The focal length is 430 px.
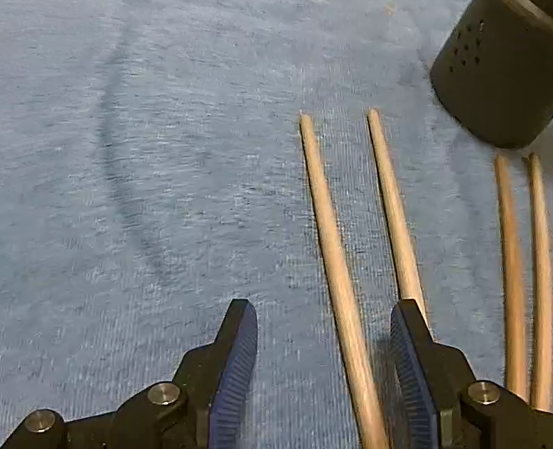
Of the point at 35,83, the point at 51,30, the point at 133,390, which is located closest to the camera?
the point at 133,390

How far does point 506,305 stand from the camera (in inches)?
5.91

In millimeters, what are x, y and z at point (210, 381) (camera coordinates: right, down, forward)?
(-15, 33, 87)

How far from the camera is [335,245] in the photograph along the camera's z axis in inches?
5.79

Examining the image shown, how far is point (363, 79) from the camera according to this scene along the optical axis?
0.21 meters

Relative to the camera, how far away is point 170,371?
11.8 centimetres

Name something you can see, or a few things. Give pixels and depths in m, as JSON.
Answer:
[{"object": "dark perforated holder", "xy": [522, 71], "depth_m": 0.165}]

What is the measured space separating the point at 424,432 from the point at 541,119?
0.18 metres

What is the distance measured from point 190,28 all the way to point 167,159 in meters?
0.09

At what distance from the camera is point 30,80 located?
6.55 inches

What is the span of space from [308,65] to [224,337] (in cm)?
15.1

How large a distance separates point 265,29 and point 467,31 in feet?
0.35

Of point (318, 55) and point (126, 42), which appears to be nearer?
point (126, 42)

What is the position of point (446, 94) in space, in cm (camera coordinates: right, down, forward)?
(8.9, -6.9, 20.6)

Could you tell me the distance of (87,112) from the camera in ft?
0.53

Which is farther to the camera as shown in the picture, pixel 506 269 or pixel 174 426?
pixel 506 269

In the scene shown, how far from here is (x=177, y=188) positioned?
15.2cm

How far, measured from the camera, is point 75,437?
0.07m
